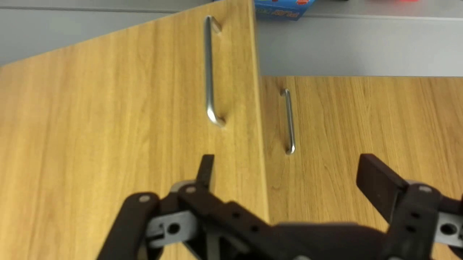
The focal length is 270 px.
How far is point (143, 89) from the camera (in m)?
0.309
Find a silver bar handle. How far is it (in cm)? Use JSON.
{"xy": [285, 92], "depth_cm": 42.6}
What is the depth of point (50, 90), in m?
0.355
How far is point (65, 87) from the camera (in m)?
0.348
